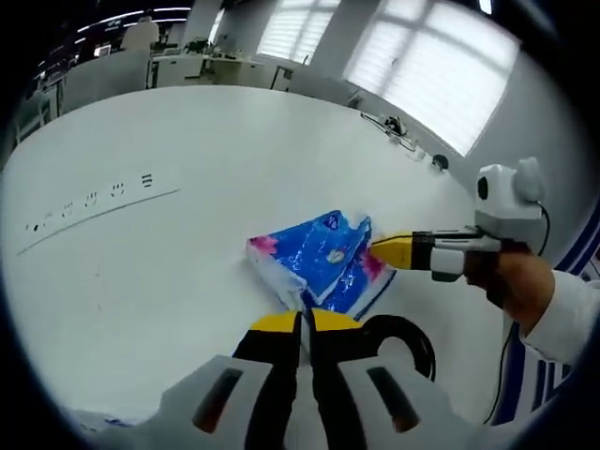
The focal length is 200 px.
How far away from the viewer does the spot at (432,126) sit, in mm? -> 1521
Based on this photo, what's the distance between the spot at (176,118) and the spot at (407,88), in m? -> 2.20
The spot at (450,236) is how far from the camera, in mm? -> 160
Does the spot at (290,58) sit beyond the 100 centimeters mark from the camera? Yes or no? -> Yes.
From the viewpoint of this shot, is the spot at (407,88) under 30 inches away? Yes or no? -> No.
